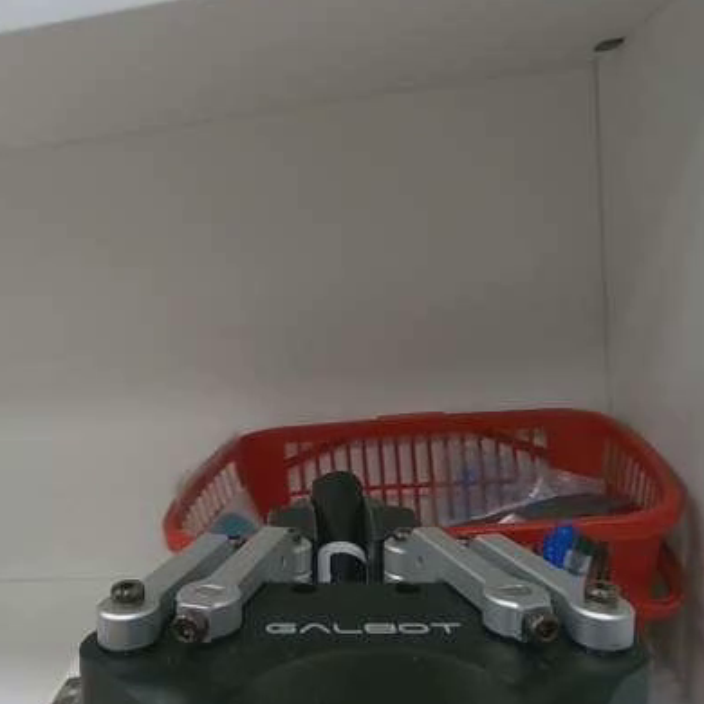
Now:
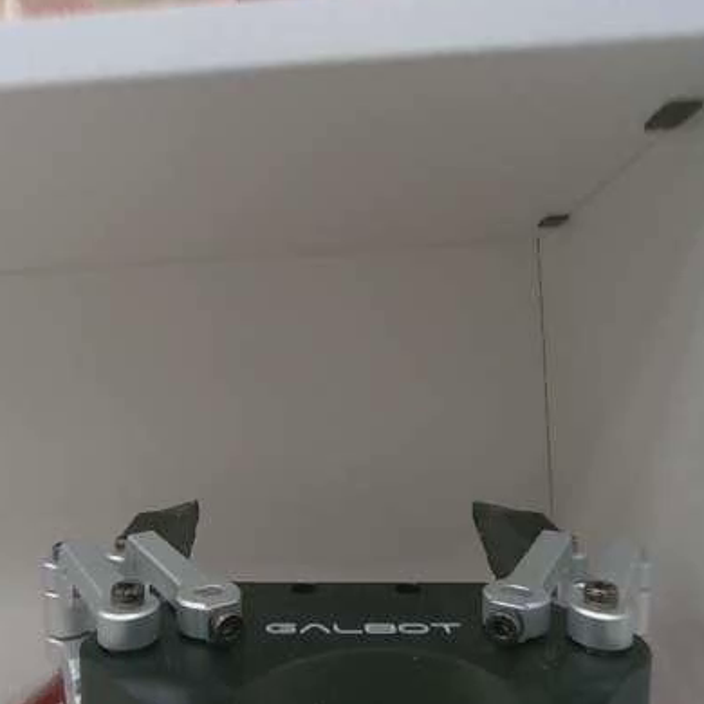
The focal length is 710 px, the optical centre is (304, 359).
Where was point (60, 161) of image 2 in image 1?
[177, 52]
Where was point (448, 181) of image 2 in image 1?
[507, 27]
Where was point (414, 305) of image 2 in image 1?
[477, 136]
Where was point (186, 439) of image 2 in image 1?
[282, 273]
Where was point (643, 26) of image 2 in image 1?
out of view
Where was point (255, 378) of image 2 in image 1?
[337, 215]
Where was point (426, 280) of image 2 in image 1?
[488, 111]
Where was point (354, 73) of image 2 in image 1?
out of view
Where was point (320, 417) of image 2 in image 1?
[397, 246]
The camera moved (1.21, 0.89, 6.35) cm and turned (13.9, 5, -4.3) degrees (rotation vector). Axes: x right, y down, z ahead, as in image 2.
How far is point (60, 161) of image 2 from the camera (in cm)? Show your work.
In image 1: (177, 52)
Lens distortion: small
Corrected for the turn = (177, 52) rotated by (-13.9, -5, 4.3) degrees = (139, 227)
Disparity in x = 139 - 60 = 79 px
Pixels from centre = 139 - 304 = -165 px
Depth = (focal length * move right - pixels from centre * move ahead) / disparity = (710 * 1.21 - (-165) * 6.35) / 79 = (859.1 - (-1047.75)) / 79 = 1906.85 / 79 = 24.1 cm
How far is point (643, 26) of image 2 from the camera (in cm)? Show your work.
In image 1: out of view, so can't triangulate
Depth ≈ 16.6 cm
